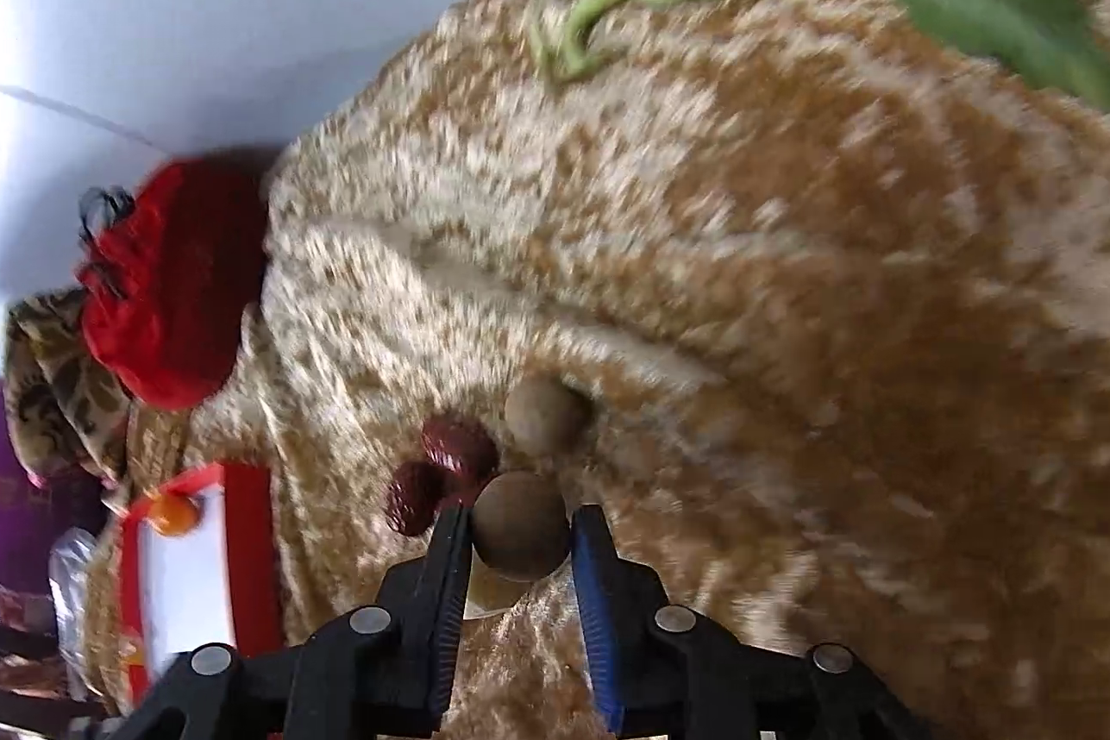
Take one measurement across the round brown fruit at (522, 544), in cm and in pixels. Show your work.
Actual size ≈ 2.5 cm
Endpoints: (515, 472), (527, 584)
Size in the image = √((527 - 515)² + (584 - 472)²) = 113 px
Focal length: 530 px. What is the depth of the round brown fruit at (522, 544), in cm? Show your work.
Depth = focal length × actual size / size in the image = 530 × 2.5 / 113 = 11.7 cm
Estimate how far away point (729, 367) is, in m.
0.125
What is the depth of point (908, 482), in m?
0.093
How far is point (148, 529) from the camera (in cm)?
37.9
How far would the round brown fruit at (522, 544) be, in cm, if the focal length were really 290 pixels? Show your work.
Depth = focal length × actual size / size in the image = 290 × 2.5 / 113 = 6.4 cm
